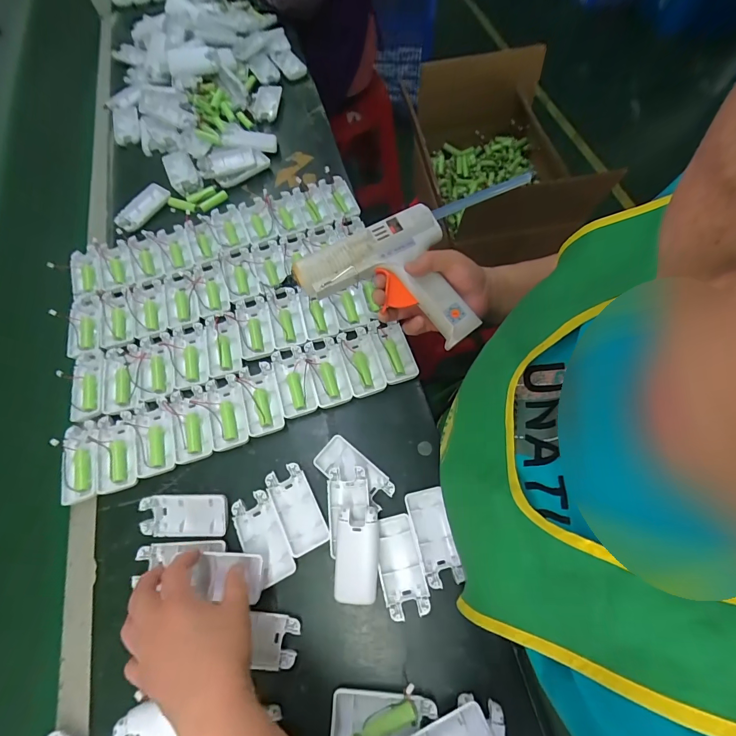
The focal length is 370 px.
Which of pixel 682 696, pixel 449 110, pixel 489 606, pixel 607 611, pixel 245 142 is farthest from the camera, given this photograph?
pixel 449 110

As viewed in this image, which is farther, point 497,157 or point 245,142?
point 497,157

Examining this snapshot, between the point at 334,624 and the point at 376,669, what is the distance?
0.185 feet

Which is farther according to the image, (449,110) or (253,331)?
(449,110)

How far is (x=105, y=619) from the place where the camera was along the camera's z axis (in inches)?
15.68

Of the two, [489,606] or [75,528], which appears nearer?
[489,606]

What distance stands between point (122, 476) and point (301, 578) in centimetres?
24.5

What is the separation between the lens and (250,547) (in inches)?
16.28

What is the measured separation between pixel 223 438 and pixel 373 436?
18.6 cm

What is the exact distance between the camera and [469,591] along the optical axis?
11.55 inches

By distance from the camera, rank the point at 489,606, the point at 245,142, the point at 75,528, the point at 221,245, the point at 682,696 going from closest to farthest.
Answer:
the point at 682,696, the point at 489,606, the point at 75,528, the point at 221,245, the point at 245,142

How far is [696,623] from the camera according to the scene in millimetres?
167

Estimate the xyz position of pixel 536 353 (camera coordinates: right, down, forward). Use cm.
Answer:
(13.0, -1.1, 29.0)

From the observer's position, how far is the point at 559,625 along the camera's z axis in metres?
0.223

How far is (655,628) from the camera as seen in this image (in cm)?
17.9

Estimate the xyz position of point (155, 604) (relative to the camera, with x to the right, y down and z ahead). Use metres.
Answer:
(-0.176, 0.195, 0.310)

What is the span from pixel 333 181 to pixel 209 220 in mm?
217

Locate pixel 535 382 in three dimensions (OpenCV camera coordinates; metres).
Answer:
(0.134, 0.012, 0.300)

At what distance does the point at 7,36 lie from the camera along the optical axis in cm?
102.4

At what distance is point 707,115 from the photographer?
176.5 centimetres

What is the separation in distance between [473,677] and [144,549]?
0.368 m

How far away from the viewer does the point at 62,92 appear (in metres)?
0.870

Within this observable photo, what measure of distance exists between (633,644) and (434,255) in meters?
0.345
